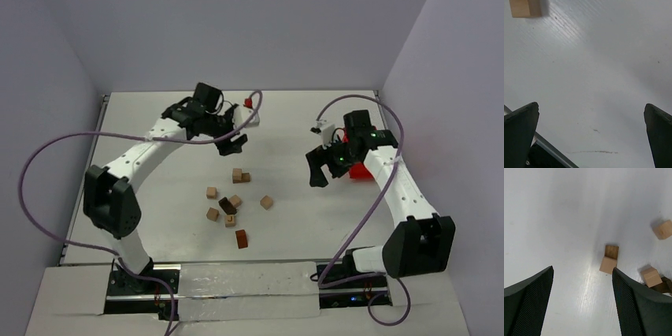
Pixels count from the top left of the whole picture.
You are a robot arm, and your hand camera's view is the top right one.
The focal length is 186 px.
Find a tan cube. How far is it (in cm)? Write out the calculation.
Location: (525, 4)
Endpoints: (510, 6), (540, 4)
Size in pixels = sqrt((540 - 510)^2 + (6 - 4)^2) = 30 px
Physical size: about 4.2 cm
Distance from the camera = focal length * physical size / size in pixels = 186 * 4.2 / 30 = 26.0 cm
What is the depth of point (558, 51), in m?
0.292
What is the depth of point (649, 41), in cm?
25.8
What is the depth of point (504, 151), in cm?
9.6
